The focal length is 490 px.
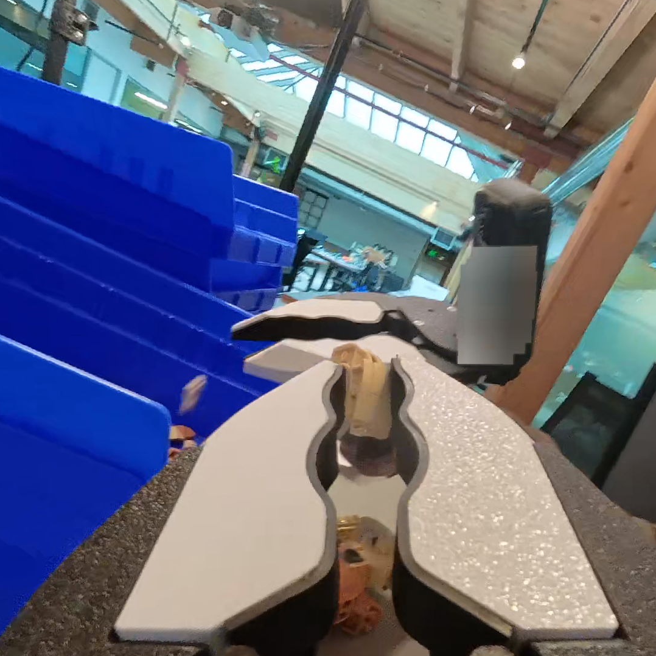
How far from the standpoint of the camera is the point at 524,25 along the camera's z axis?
15.377 ft

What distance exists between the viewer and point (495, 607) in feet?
0.19

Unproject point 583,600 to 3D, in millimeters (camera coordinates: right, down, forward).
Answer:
(35, 37, 59)

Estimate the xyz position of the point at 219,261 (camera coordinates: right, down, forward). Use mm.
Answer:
(-80, -45, 396)

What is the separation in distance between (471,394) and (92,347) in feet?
1.11

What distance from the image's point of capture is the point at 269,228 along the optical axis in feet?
1.89

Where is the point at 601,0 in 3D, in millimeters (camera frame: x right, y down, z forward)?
(2065, -2381, 3909)

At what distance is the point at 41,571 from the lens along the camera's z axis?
7.14 inches

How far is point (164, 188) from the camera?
383 mm

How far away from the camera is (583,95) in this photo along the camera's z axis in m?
4.61

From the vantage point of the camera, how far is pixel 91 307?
0.38 metres

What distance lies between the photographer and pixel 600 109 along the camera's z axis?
5.11 meters

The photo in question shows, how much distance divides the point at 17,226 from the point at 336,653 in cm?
35.8

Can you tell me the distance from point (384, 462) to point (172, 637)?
25.7 cm

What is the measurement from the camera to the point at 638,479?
79.7 cm
